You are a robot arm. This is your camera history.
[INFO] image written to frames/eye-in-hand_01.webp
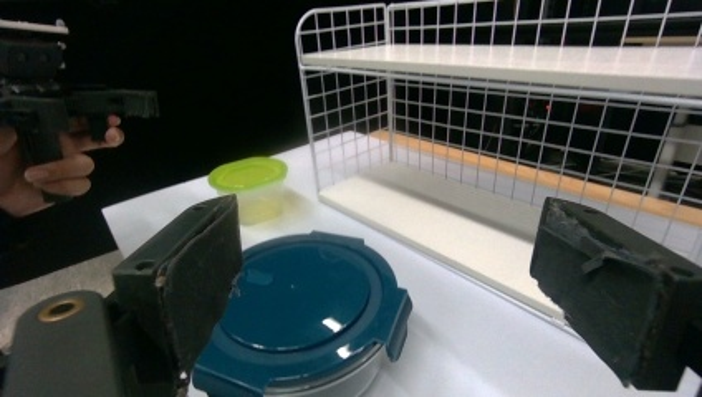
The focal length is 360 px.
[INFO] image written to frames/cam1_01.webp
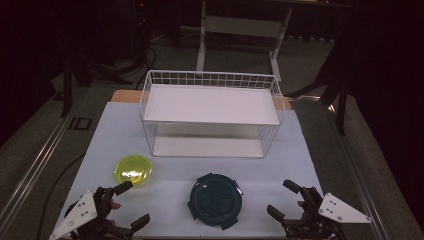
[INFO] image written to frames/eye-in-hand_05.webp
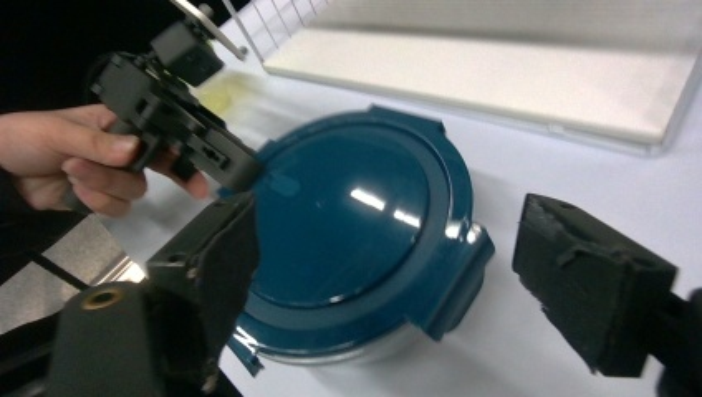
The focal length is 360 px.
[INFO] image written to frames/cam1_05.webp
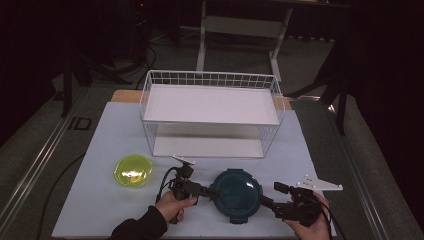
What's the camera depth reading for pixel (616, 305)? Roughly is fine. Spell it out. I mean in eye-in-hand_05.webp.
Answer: seven centimetres
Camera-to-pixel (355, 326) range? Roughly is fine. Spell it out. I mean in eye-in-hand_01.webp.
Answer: twenty-two centimetres
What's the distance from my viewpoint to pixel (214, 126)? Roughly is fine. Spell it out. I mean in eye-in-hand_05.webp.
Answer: twenty-four centimetres
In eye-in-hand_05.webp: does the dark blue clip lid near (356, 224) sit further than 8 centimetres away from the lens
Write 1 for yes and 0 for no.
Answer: 1
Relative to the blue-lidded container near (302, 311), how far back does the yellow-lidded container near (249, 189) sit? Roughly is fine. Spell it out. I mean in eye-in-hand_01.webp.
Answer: twenty-one centimetres
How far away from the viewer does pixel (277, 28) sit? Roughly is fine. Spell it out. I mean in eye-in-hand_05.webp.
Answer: fifty-one centimetres
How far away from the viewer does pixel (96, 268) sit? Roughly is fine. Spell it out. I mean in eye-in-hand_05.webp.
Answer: one hundred twenty-three centimetres
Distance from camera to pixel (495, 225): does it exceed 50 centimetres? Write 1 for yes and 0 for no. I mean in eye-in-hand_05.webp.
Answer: 0
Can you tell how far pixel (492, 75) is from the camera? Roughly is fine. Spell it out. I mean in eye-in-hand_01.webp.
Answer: twenty-six centimetres
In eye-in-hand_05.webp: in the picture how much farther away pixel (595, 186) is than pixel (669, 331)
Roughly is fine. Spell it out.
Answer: fifteen centimetres
